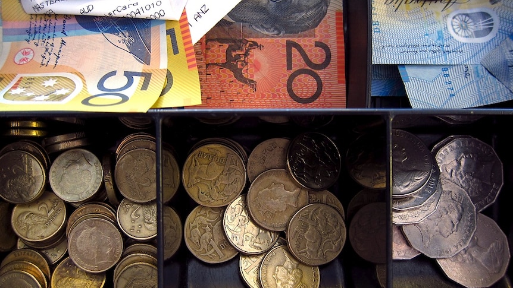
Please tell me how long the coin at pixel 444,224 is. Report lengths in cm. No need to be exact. The longest visible dimension of the coin at pixel 444,224 is 3 cm.
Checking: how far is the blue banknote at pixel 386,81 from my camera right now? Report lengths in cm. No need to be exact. The depth at the blue banknote at pixel 386,81 is 21 cm.
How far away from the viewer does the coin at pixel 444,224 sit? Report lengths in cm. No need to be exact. The distance from the camera to the coin at pixel 444,224 comes out to 20 cm.
